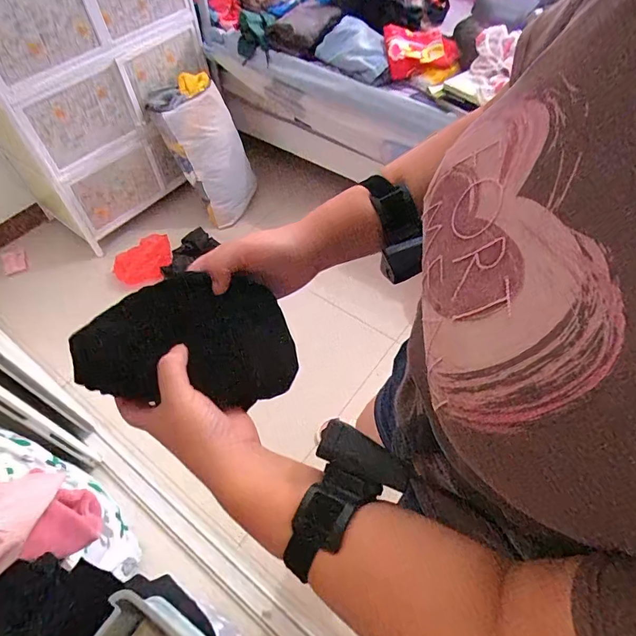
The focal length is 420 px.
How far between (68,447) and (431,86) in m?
1.35

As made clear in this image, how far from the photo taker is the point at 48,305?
5.037 feet

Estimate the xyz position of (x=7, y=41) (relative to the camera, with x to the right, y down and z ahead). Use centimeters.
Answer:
(-83.6, -74.3, 113.5)

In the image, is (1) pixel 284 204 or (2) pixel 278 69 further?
(1) pixel 284 204

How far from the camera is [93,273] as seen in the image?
1.57m

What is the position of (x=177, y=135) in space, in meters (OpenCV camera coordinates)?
(-0.473, -0.614, 1.421)

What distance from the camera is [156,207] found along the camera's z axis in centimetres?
169.0

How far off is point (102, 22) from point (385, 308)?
3.978 feet

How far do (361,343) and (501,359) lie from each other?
1.23m

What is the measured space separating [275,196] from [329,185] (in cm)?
24.4

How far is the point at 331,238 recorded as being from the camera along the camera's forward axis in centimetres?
41.6

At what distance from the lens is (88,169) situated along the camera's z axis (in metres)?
1.39

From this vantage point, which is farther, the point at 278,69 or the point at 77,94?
the point at 278,69

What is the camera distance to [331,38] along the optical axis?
1313 millimetres

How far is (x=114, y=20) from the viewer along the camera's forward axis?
121.6cm

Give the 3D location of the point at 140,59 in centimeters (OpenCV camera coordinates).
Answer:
(-56.6, -82.4, 134.7)

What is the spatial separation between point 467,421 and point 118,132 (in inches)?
63.74

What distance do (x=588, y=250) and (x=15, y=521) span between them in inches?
22.84

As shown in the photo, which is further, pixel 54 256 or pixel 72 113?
pixel 54 256

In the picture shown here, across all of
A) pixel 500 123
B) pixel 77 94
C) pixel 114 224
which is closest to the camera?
pixel 500 123

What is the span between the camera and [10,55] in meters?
1.13

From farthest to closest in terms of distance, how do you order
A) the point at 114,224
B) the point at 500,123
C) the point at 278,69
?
the point at 114,224, the point at 278,69, the point at 500,123

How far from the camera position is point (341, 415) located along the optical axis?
4.241 ft
